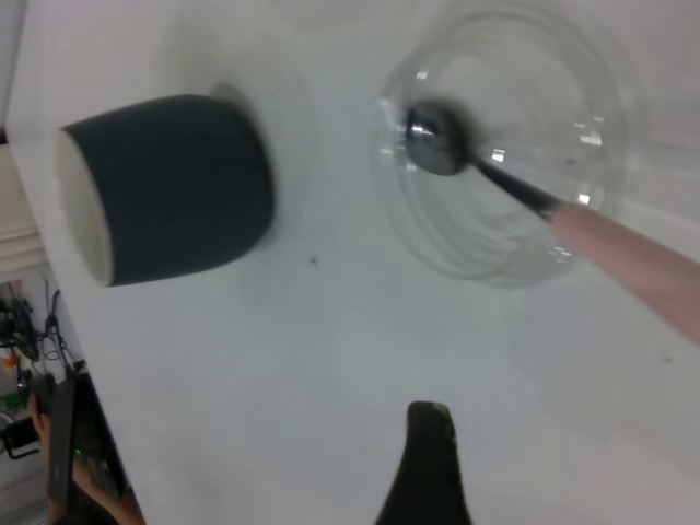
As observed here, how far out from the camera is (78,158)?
0.304 meters

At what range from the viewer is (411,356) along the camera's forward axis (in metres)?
0.298

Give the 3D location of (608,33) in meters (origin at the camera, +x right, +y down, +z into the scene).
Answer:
(0.072, -0.065, 0.184)

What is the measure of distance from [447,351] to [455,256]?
0.144 ft

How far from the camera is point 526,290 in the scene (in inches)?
9.15

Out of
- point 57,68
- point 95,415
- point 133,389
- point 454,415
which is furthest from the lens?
point 95,415

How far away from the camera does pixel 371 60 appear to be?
26.5 cm

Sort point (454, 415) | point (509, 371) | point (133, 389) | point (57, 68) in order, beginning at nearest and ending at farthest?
point (509, 371) → point (454, 415) → point (57, 68) → point (133, 389)

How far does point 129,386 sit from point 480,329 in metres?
0.595

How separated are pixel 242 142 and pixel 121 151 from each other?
0.060m

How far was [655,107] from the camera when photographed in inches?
7.04

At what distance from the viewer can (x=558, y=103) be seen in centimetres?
20.2

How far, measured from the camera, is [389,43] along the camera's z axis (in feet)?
0.834

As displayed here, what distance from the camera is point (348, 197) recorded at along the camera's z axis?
0.303 metres

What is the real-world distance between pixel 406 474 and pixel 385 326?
0.209m

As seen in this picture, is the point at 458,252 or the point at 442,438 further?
the point at 458,252

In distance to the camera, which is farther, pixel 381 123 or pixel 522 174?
pixel 381 123

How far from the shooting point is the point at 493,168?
8.96 inches

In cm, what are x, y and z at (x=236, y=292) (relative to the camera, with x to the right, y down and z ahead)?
(-7.0, 1.6, 43.6)

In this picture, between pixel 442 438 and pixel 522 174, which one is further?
pixel 522 174

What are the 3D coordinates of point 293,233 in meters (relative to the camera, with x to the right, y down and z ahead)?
(-0.027, -0.019, 0.353)

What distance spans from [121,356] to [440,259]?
571 millimetres

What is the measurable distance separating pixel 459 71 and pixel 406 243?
3.00 inches
